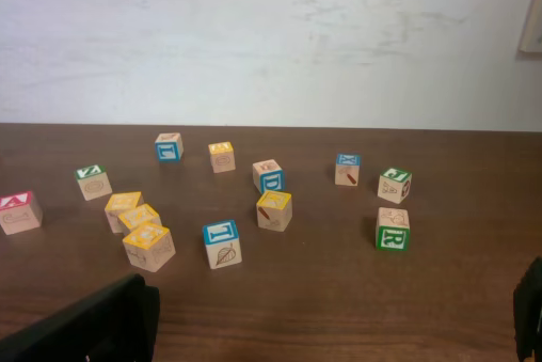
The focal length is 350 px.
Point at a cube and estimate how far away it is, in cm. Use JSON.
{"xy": [18, 214], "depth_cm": 36.1}
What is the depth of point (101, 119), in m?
0.623
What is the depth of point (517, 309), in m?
0.093
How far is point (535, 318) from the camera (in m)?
0.085
